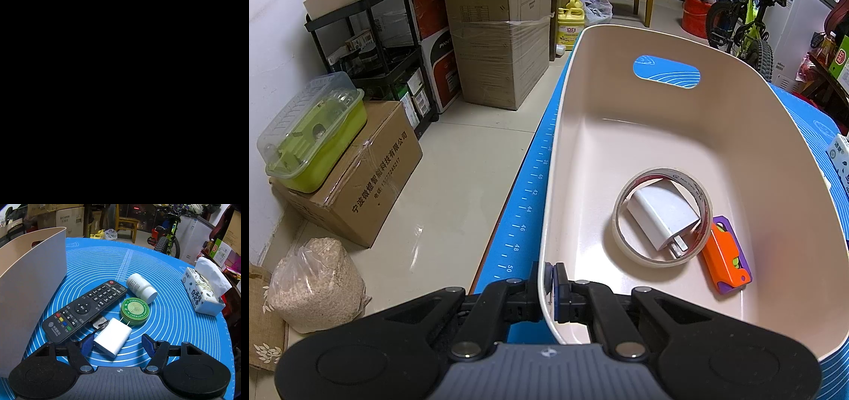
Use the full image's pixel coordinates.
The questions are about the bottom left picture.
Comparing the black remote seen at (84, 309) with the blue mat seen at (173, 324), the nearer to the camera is the black remote.
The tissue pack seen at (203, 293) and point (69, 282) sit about 0.311 metres from each other.
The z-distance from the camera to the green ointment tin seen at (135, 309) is 0.186 metres.
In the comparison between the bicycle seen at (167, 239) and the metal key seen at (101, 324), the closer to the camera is the metal key.
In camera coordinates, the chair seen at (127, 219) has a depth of 1.396 metres.
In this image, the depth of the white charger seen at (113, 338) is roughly 0.147 metres.
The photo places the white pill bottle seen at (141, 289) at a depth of 0.205 metres.
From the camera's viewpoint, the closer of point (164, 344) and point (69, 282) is point (164, 344).
